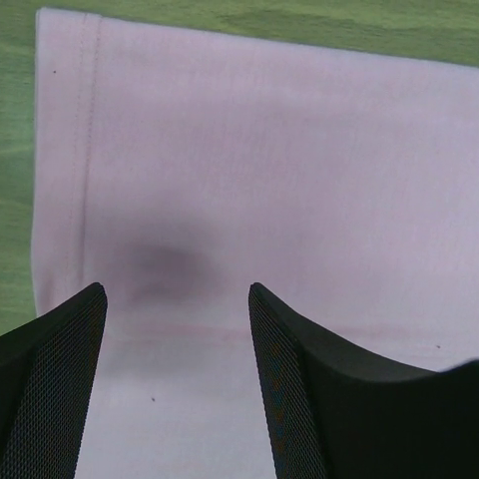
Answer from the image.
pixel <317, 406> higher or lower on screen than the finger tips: lower
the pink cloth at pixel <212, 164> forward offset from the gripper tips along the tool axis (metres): 0.056
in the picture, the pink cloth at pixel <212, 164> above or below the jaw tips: above
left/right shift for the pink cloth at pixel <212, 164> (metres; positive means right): 0.015
